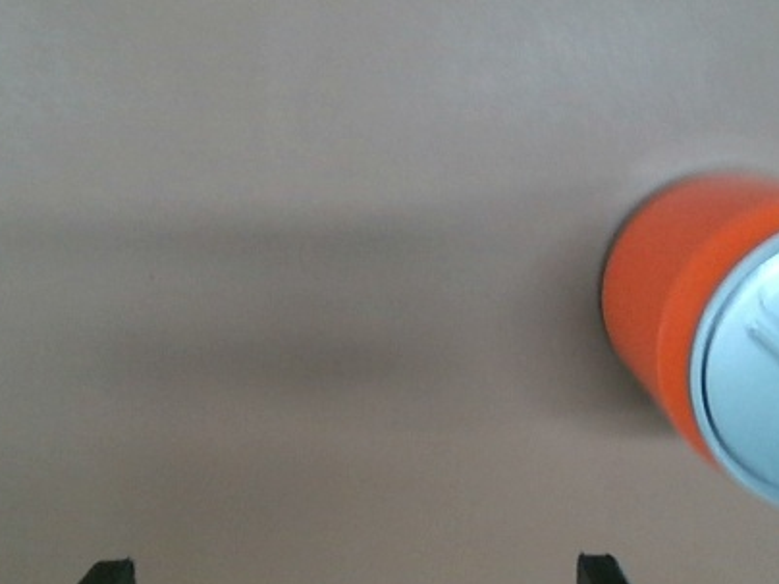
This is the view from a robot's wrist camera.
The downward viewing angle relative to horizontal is 76°.
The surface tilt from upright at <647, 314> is 1°.
